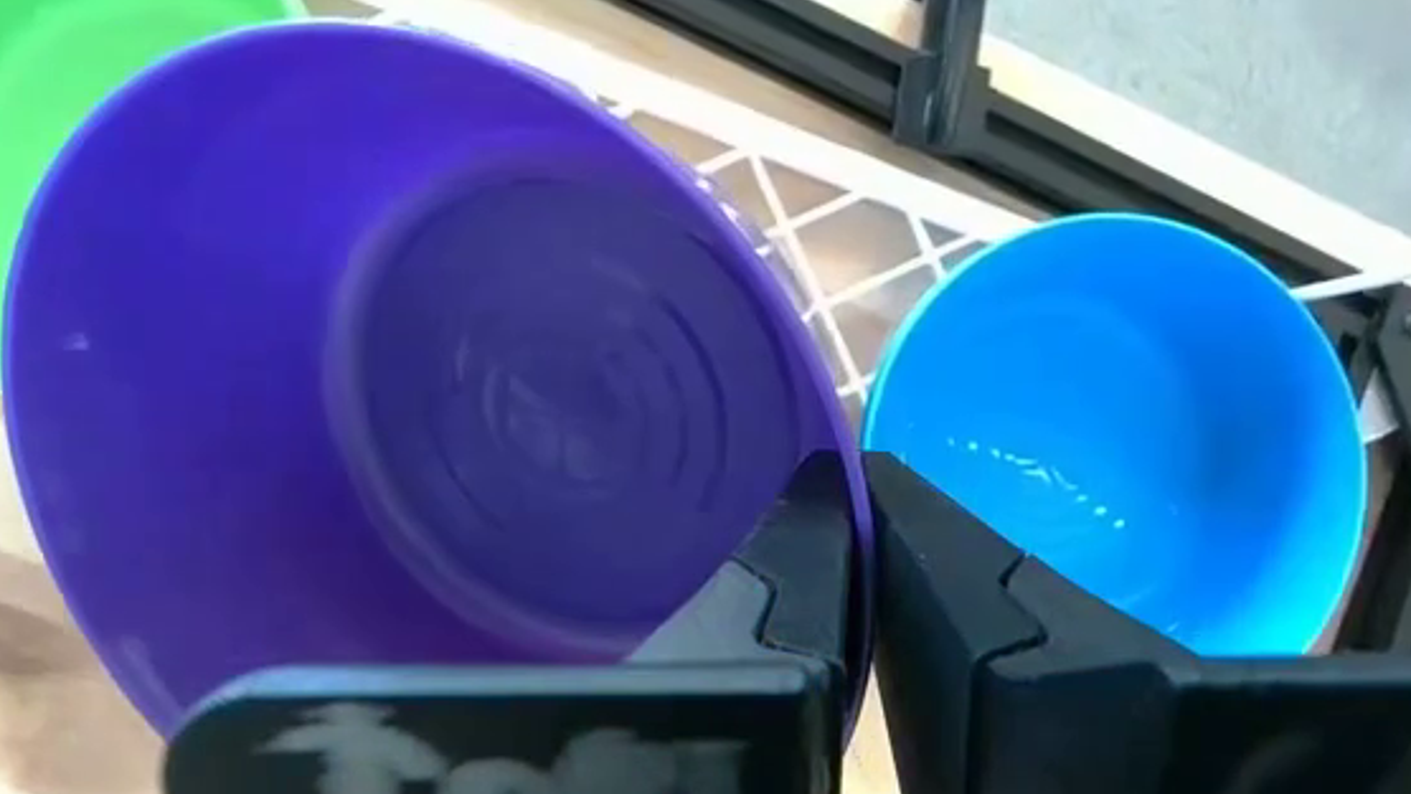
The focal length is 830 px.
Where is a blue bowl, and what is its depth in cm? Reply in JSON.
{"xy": [1112, 397], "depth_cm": 23.2}
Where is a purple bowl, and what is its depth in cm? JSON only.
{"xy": [425, 407], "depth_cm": 14.1}
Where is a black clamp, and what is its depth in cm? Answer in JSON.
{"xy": [942, 92], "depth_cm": 22.4}
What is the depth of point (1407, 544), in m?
0.251
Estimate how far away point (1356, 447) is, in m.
0.194
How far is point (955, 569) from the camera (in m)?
0.073
